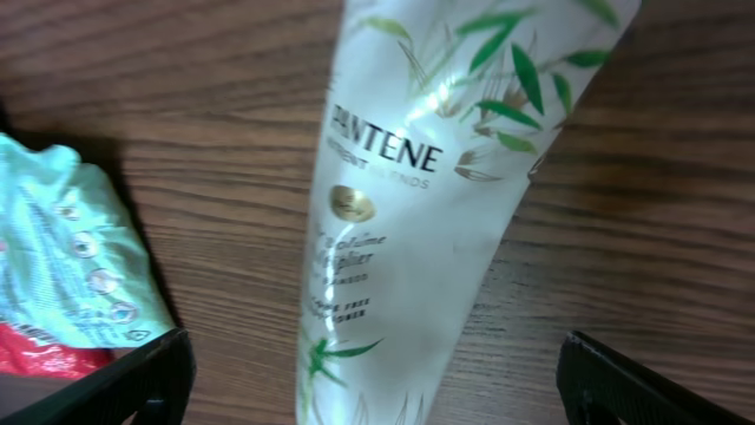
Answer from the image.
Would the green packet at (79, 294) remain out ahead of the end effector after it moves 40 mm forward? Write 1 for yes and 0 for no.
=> 1
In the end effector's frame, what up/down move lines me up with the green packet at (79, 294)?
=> 38 mm down
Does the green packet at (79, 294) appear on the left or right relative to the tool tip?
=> left
